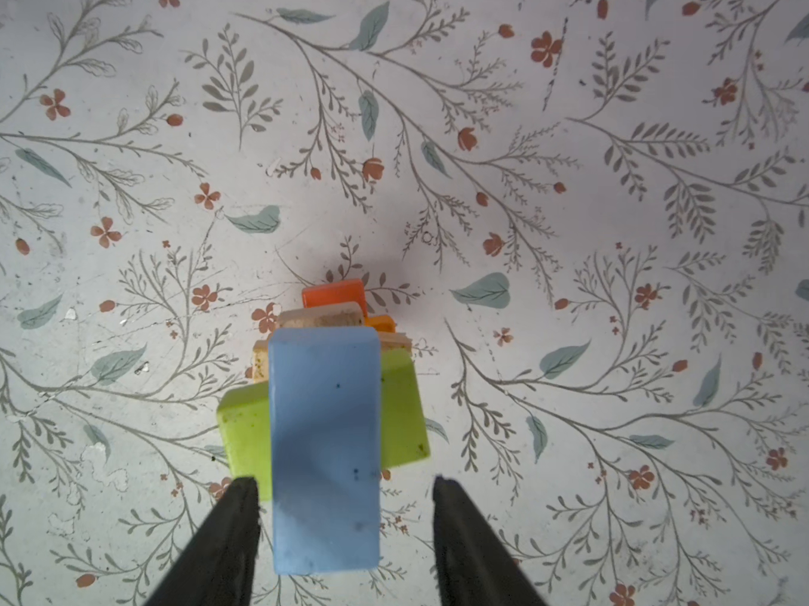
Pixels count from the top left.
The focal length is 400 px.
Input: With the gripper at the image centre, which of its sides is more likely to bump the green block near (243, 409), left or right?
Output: left
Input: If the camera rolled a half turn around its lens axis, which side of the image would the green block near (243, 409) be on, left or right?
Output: right
